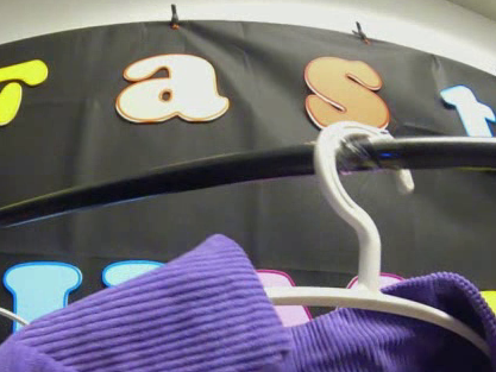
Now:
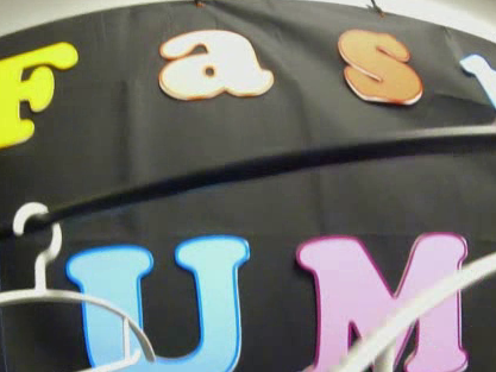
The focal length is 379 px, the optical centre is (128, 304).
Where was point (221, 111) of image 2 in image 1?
[170, 135]
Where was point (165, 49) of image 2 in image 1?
[129, 71]
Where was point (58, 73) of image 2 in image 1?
[27, 89]
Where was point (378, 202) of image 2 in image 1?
[315, 236]
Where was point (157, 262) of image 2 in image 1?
[85, 279]
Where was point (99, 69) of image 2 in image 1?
[66, 87]
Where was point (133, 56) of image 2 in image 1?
[99, 76]
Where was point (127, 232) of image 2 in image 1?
[63, 250]
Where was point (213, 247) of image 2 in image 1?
[138, 271]
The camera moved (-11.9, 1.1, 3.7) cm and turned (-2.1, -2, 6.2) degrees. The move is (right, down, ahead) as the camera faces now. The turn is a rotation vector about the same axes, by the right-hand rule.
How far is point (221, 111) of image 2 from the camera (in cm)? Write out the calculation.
Match in image 1: (170, 135)
Lens distortion: too large to triangulate
Depth ≈ 64.8 cm
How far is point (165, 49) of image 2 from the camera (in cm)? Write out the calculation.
Match in image 1: (129, 71)
Lens distortion: too large to triangulate
Depth ≈ 66.6 cm
